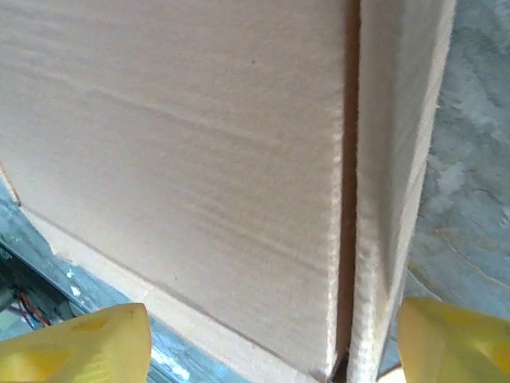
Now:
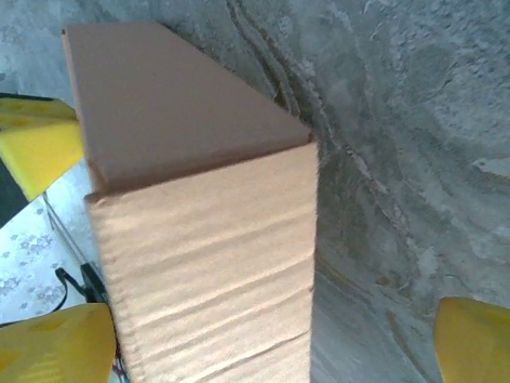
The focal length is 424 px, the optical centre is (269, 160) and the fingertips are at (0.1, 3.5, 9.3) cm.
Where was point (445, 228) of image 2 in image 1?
[482, 142]
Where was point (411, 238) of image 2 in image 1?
[433, 155]
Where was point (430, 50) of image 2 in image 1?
out of view
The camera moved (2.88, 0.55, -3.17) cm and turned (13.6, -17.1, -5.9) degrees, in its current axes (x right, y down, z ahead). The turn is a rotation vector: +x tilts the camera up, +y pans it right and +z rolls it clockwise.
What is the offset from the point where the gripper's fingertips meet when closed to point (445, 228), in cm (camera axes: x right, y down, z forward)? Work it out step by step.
Same point in image 1: (482, 142)
Lens distortion: small
Corrected for the turn = (482, 142) rotated by (-13.6, 17.1, 5.9) degrees = (680, 289)
Disparity in x = 680 - 445 = 235 px
Pixels from centre = 680 - 269 = 411 px
Depth = (focal length × move right - pixels from centre × move ahead) / disparity = (424 × 2.88 - 411 × (-3.17)) / 235 = (1221.12 - (-1302.87)) / 235 = 2523.99 / 235 = 10.7 cm
Right of the camera = (x - centre x) × depth / focal length = (445 - 269) × 10.7 / 424 = 4.4 cm
Down from the camera = (y - centre y) × depth / focal length = (228 - 160) × 10.7 / 424 = 1.7 cm
From the fingertips = (right, down, depth) - fingertips = (4.4, 1.7, 10.7) - (0.1, 3.5, 9.3) = (4.3, -1.8, 1.4) cm
Would closing now pinch that exact spot? no
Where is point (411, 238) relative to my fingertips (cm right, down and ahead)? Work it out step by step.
Same point in image 1: (433, 155)
Lens distortion: small
Corrected for the turn = (433, 155) rotated by (-13.6, 17.1, 5.9) degrees = (607, 296)
Disparity in x = 607 - 411 = 196 px
Pixels from centre = 607 - 269 = 338 px
Depth = (focal length × move right - pixels from centre × move ahead) / disparity = (424 × 2.88 - 338 × (-3.17)) / 196 = (1221.12 - (-1071.46)) / 196 = 2292.58 / 196 = 11.7 cm
Right of the camera = (x - centre x) × depth / focal length = (411 - 269) × 11.7 / 424 = 3.9 cm
Down from the camera = (y - centre y) × depth / focal length = (238 - 160) × 11.7 / 424 = 2.2 cm
From the fingertips = (right, down, depth) - fingertips = (3.9, 2.2, 11.7) - (0.1, 3.5, 9.3) = (3.8, -1.3, 2.4) cm
Would closing now pinch that exact spot? no
